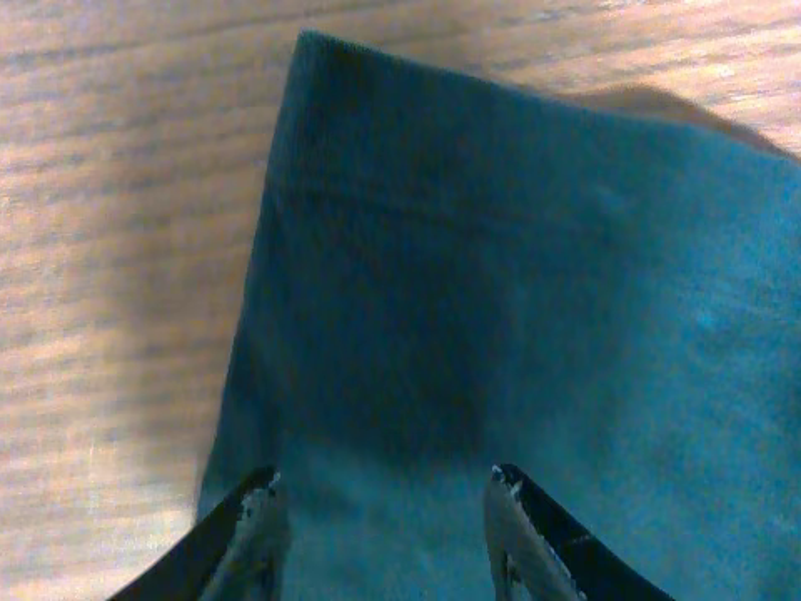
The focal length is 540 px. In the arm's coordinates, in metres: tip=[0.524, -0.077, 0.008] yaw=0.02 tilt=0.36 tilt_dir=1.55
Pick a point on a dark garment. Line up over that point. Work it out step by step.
Dark garment: pixel (574, 292)
Where the gripper would land: (382, 463)
Gap right in the picture: about 0.038 m
Gap up in the picture: about 0.034 m
Picture right, in the arm's axes = (cos(yaw), sin(yaw)) = (cos(0.02), sin(0.02)) = (1.000, 0.020)
Picture up, in the arm's axes = (-sin(yaw), cos(yaw)) = (-0.020, 1.000)
Move = gap right * picture right + gap up * picture up = 0.038 * (1.000, 0.020) + 0.034 * (-0.020, 1.000) = (0.037, 0.035) m
Goal = tip + move = (0.524, -0.077) + (0.037, 0.035) = (0.561, -0.042) m
Distance to move = sqrt(0.037^2 + 0.035^2) = 0.051 m
Lined up before the move (within 0.02 m)? 0.051 >= 0.02, so no
